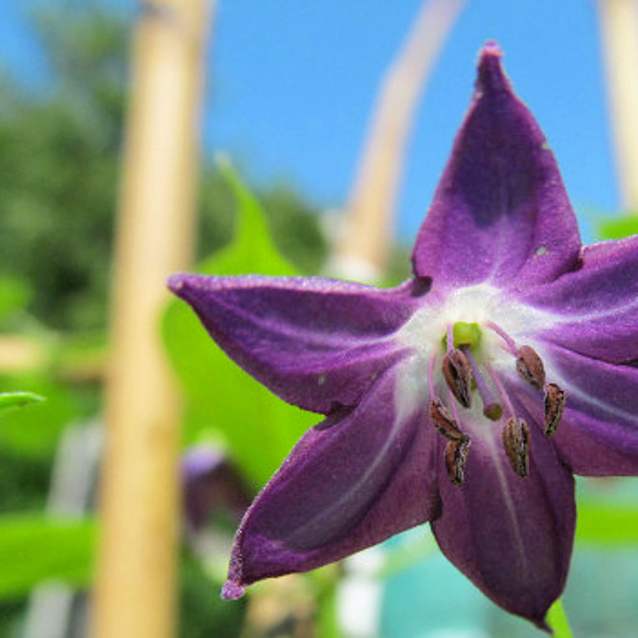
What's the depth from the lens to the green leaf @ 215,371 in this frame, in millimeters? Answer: It's roughly 107 mm from the lens.
